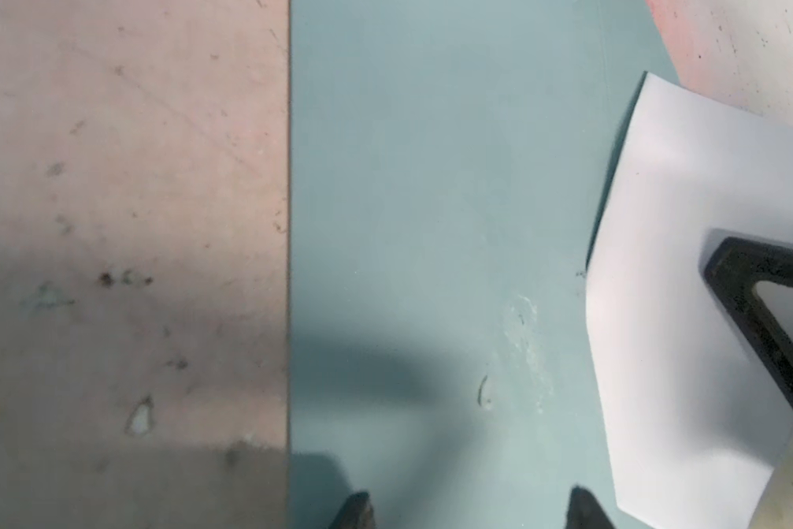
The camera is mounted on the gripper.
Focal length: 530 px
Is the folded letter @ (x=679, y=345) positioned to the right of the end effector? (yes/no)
Yes.
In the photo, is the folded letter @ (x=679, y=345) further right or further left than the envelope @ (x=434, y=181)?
right
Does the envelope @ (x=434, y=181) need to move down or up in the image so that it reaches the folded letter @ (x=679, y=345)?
down
